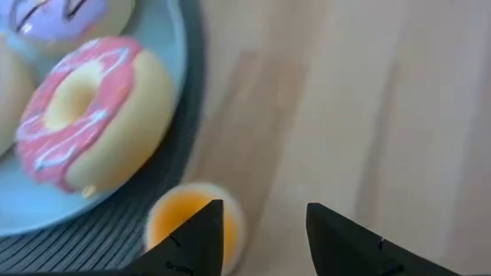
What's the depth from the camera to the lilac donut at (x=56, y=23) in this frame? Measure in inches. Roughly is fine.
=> 6
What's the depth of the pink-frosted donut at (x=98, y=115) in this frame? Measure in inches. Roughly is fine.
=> 5
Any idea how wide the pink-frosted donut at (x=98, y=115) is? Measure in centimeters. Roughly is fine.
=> 7
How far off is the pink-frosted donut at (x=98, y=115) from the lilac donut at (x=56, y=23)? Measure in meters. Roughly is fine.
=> 0.07
